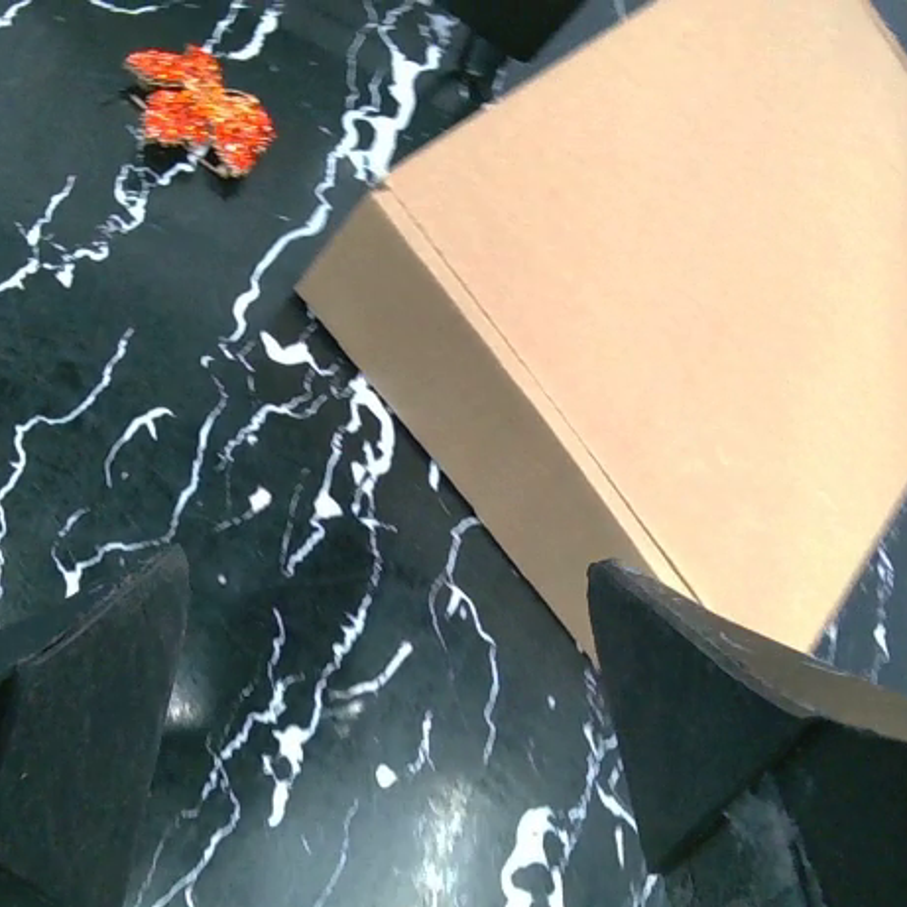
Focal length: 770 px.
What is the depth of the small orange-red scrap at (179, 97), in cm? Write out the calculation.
Actual size: about 4.8 cm
Opposite edges: (133, 51), (250, 168)
Apparent size = sqrt((250 - 133)^2 + (168 - 51)^2) = 165 px
Depth = focal length * actual size / apparent size = 770 * 4.8 / 165 = 22.4 cm
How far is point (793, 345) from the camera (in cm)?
24.6
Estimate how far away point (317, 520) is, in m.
0.233
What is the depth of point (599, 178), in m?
0.223
